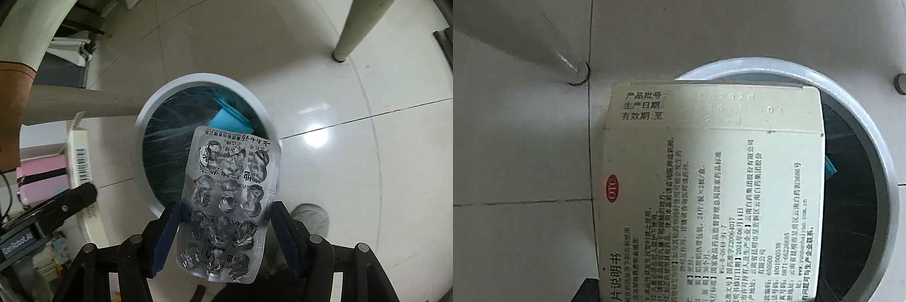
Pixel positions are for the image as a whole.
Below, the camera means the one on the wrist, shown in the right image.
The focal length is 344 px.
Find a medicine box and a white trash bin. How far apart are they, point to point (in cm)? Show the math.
Medicine box: at (712, 260), depth: about 10.5 cm
White trash bin: at (878, 160), depth: about 25.5 cm
Difference across the image: about 14.7 cm
Depth difference = 25.5 - 10.5 = 15.0 cm
Straight-line distance = sqrt(difference across the image^2 + depth difference^2) = sqrt(14.7^2 + 15.0^2) = 21.0 cm
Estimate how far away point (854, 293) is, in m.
0.270
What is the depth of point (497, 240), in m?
0.511
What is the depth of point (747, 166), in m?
0.106
